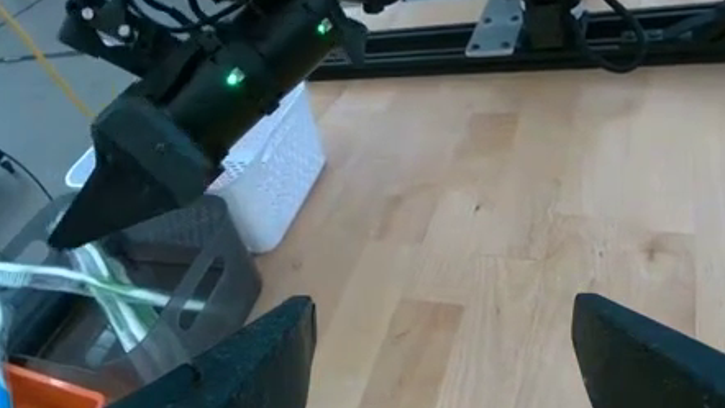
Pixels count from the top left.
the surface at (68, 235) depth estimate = 28.9 centimetres.
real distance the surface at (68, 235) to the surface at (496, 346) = 25.5 centimetres.
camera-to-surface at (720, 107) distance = 41.5 centimetres.
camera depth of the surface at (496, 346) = 32.9 centimetres.
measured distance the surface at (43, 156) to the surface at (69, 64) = 111.7 centimetres.
